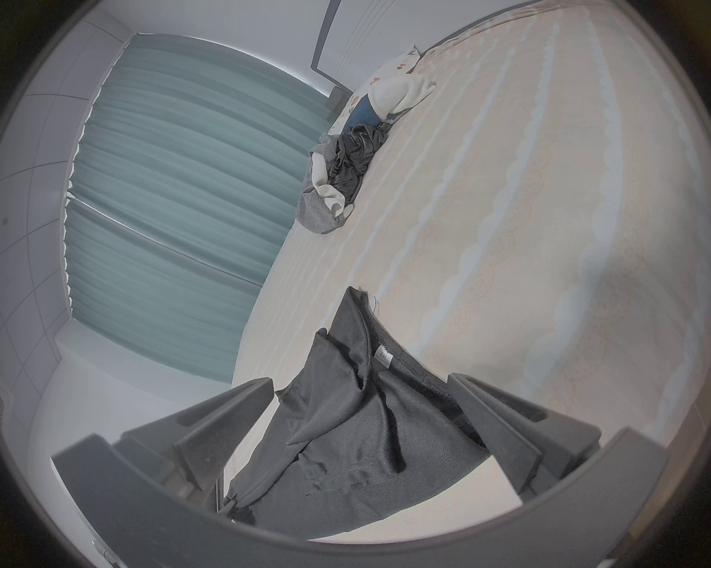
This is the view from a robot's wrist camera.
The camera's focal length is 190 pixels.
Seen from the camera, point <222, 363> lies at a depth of 193.6 centimetres.
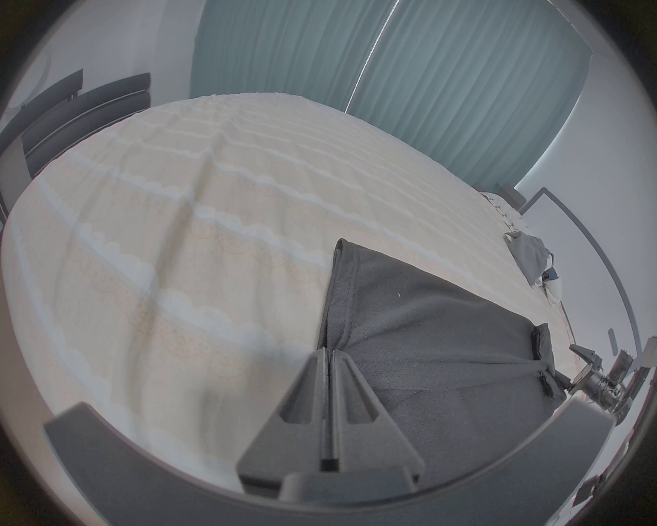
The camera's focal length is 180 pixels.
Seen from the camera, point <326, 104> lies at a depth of 110.9 centimetres.
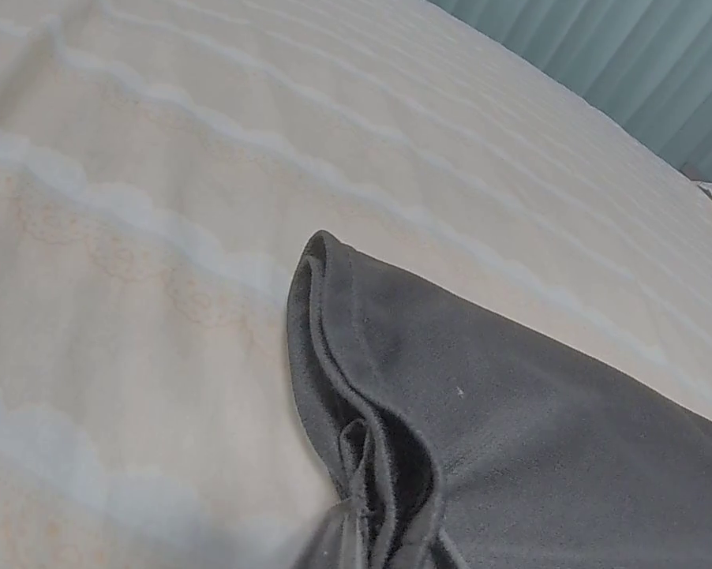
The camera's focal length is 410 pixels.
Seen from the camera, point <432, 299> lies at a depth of 14.6 centimetres.
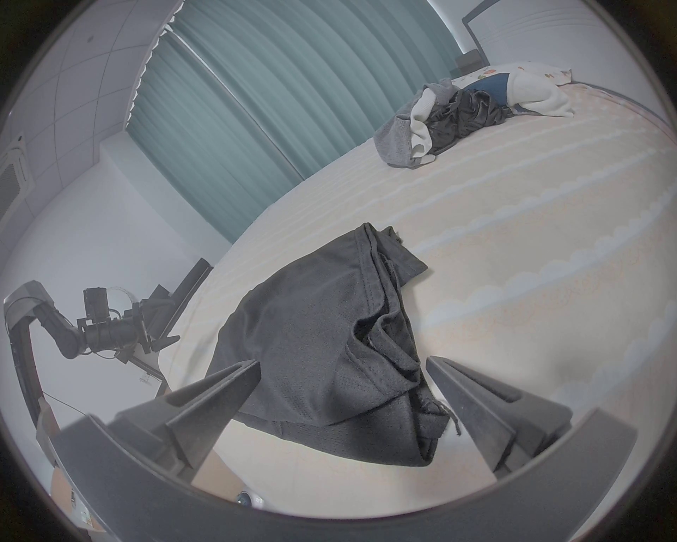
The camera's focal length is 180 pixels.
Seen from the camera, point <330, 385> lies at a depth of 10.6 centimetres.
